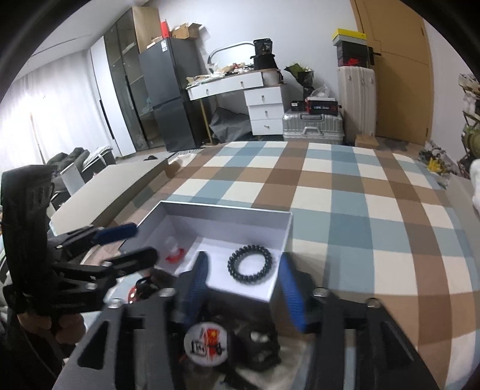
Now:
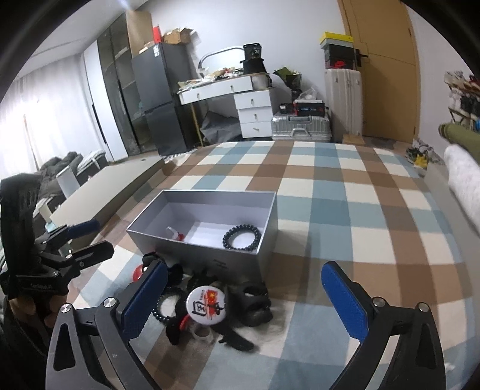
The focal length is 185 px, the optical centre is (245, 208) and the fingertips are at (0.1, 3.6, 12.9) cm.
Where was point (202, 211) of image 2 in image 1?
[206, 226]
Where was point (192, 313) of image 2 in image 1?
[190, 354]
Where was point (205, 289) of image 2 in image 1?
[206, 326]
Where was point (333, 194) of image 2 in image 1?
[354, 209]
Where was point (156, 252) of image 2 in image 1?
[151, 276]
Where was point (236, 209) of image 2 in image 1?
[245, 228]
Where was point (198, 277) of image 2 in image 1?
[199, 309]
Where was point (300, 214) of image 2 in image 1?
[317, 233]
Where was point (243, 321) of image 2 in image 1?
[247, 365]
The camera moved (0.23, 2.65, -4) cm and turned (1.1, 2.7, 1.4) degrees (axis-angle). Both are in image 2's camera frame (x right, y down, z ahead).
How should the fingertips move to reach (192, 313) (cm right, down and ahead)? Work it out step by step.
In image 1: (190, 354)
Lens distortion: too large to triangulate
Estimated depth ≈ 15.3 cm
Right of the camera ≈ -5.1 cm
Down from the camera ≈ 10.2 cm
From the fingertips = (right, down, depth) - fingertips = (-5.1, 10.2, 15.3) - (0.1, 3.6, 12.9) = (-5.2, 6.6, 2.4) cm
If I closed now, would that point be between the fingertips? no
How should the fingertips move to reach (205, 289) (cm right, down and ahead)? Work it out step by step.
In image 1: (206, 326)
Lens distortion: too large to triangulate
Estimated depth ≈ 17.6 cm
Right of the camera ≈ -4.1 cm
Down from the camera ≈ 8.4 cm
From the fingertips = (right, down, depth) - fingertips = (-4.1, 8.4, 17.6) - (0.1, 3.6, 12.9) = (-4.2, 4.8, 4.7) cm
If I closed now, would that point be between the fingertips? no
